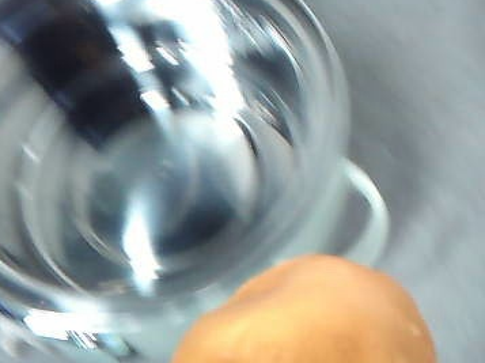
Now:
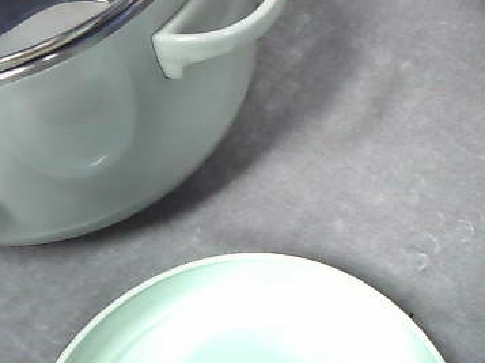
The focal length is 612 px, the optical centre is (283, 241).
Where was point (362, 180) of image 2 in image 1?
hidden
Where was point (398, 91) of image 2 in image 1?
[458, 237]
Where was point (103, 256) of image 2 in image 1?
hidden
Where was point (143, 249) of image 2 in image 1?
hidden
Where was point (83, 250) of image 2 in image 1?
hidden
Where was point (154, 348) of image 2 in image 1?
out of view
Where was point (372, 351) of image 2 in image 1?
out of view
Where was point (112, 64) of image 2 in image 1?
hidden
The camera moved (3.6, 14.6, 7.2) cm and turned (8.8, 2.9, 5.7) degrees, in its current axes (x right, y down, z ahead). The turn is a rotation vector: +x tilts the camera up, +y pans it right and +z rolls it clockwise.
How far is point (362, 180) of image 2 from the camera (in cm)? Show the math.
In image 1: hidden, so can't triangulate
Depth ≈ 35.3 cm
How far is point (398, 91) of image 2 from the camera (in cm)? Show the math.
In image 1: (458, 237)
Lens distortion: small
Corrected for the turn = (458, 237) rotated by (-8.8, -2.9, -5.7) degrees = (430, 315)
Parallax in y = 315 - 91 = 224 px
Pixels from centre = 315 - 241 = 74 px
Depth = (focal length × move down - pixels from centre × move ahead) / parallax = (612 × 14.6 - 74 × 7.2) / 224 = (8935.2 - 532.8) / 224 = 8402.4 / 224 = 37.5 cm
